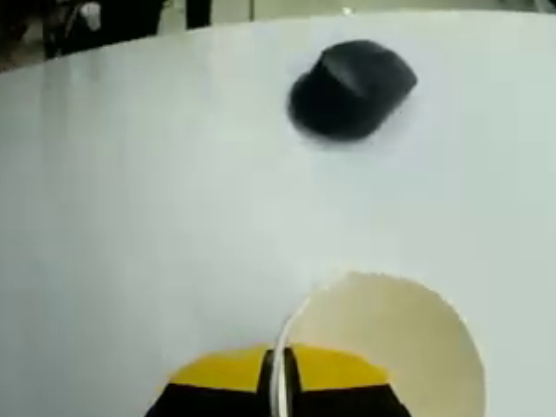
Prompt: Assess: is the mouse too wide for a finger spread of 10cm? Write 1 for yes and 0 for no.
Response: 0

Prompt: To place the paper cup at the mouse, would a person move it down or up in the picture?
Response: up

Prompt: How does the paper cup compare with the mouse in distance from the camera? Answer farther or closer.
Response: closer

